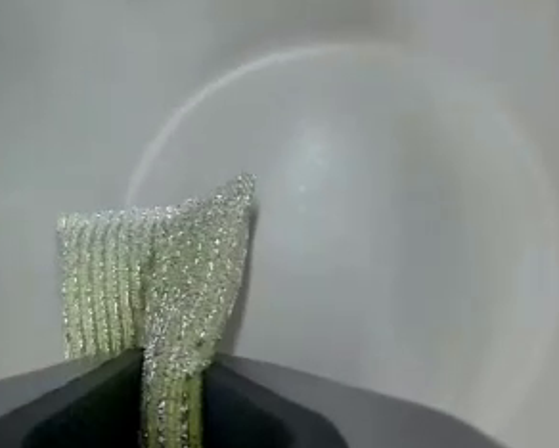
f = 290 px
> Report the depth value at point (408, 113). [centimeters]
13.1 cm
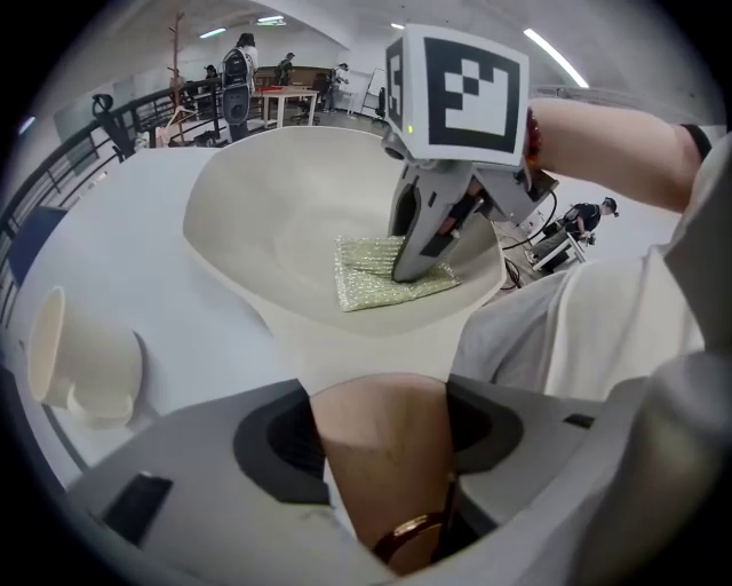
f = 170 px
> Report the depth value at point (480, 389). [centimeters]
7.2 cm
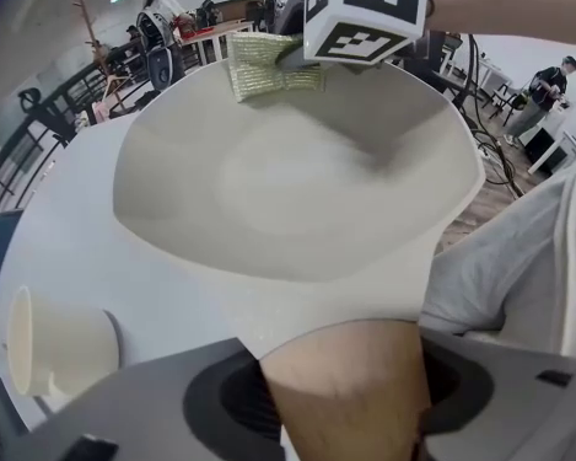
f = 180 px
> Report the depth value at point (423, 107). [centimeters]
13.5 cm
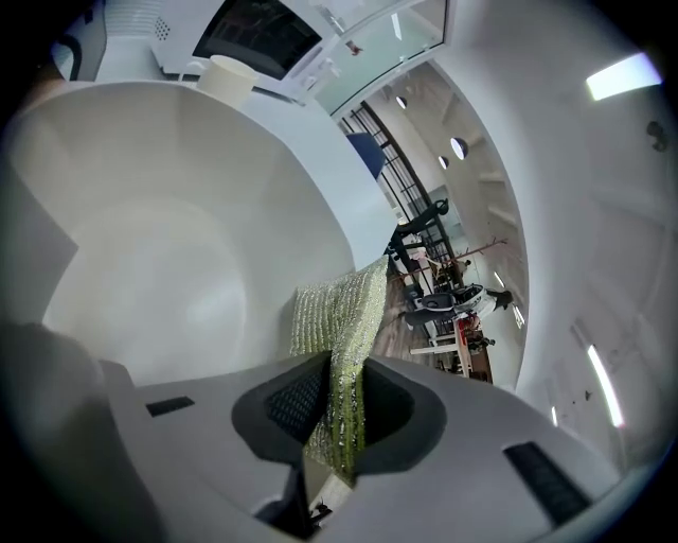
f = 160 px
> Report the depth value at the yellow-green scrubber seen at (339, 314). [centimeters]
11.1 cm
